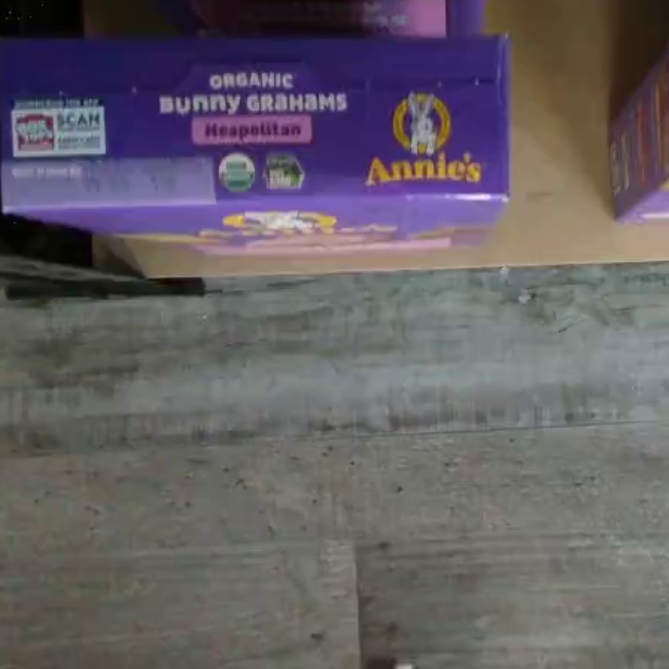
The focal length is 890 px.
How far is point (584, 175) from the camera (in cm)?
44.4
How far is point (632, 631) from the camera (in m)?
0.507
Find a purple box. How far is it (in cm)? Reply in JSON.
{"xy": [227, 146], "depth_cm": 24.1}
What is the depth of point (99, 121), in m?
0.240
